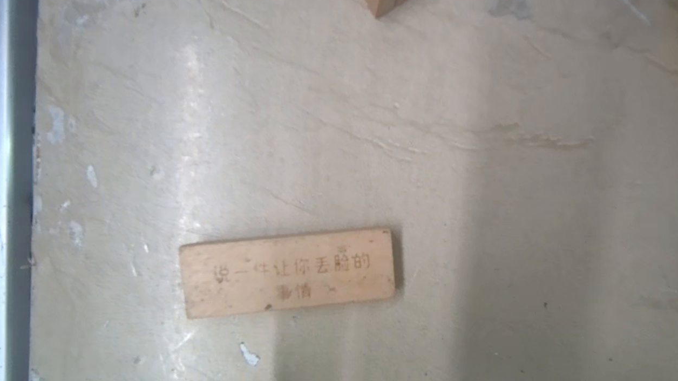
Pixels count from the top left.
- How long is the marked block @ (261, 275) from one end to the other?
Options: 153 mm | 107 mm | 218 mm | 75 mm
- 75 mm
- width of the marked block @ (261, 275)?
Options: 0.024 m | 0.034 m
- 0.024 m
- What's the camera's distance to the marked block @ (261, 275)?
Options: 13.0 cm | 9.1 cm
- 13.0 cm
